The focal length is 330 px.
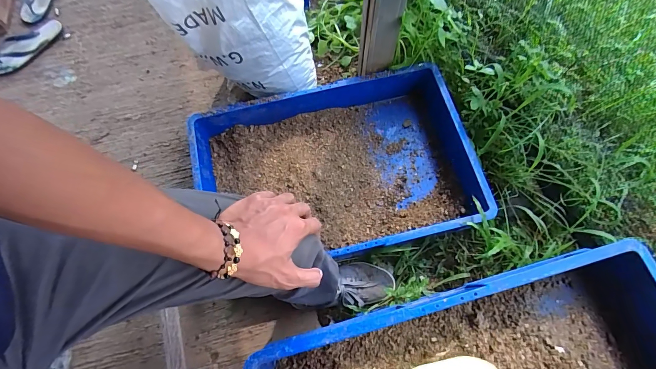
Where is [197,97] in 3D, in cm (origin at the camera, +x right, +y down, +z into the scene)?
(-42.3, -28.2, 105.4)

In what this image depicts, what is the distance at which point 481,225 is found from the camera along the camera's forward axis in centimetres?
77.2

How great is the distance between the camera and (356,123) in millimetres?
984

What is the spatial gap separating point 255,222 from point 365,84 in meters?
0.68

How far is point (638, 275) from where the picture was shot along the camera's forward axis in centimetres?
58.2

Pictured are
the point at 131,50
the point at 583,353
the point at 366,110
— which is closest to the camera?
the point at 583,353

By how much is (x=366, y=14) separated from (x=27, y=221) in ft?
2.68

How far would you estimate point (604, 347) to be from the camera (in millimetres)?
602

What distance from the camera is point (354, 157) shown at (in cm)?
93.9

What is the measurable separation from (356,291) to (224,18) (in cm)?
67.6

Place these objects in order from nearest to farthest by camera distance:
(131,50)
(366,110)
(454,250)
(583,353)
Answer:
(583,353), (454,250), (366,110), (131,50)

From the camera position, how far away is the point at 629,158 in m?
0.76

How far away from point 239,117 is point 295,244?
0.64 m

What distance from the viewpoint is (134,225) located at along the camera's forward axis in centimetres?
25.1

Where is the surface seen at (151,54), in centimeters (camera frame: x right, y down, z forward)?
(-59.9, -44.2, 110.8)

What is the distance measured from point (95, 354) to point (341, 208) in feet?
2.31

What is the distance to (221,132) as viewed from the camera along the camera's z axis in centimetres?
95.1

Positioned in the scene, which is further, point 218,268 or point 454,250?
point 454,250

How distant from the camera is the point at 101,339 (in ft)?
2.66

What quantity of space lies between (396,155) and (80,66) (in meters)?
1.10

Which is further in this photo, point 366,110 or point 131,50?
point 131,50

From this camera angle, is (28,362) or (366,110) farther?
(366,110)

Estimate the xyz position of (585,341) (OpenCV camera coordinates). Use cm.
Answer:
(47.8, 29.1, 60.6)
